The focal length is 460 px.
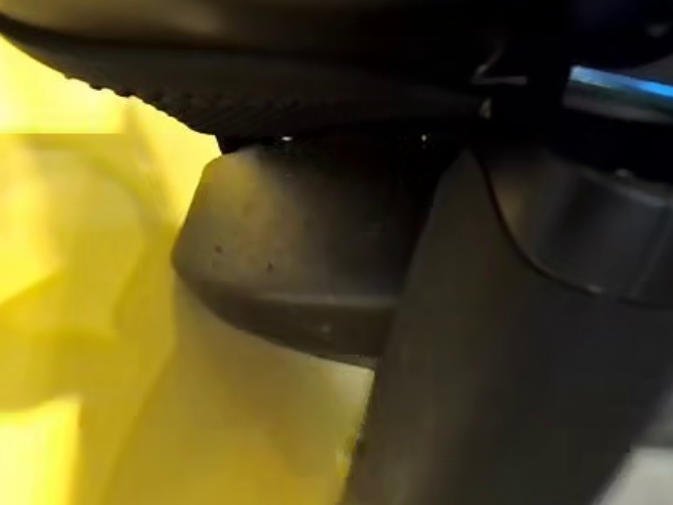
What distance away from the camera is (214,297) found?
88 mm

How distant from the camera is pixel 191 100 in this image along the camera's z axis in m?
0.06

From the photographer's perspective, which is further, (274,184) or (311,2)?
(274,184)

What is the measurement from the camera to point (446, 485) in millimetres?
67

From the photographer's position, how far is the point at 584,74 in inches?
1.97

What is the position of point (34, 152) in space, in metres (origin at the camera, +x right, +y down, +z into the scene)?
(-0.083, -0.028, 0.130)

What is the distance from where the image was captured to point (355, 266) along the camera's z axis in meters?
0.07

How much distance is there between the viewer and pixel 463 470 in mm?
64

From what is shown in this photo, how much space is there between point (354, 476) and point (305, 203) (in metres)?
0.05

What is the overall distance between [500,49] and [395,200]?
0.03 m

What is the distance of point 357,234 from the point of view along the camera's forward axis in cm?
7.0

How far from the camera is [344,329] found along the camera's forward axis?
7.3 centimetres

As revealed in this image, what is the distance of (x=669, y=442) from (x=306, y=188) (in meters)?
0.07

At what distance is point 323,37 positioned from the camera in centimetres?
4.8

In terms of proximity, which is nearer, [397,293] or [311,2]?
[311,2]

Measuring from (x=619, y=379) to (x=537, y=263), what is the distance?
1.8cm

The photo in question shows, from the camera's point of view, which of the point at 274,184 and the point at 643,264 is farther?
the point at 274,184

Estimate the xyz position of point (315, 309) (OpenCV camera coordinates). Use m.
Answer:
(-0.003, 0.009, 0.073)

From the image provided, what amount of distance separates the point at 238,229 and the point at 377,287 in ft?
0.10

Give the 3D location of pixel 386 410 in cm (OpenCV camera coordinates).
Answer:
(0.7, 2.3, 7.0)
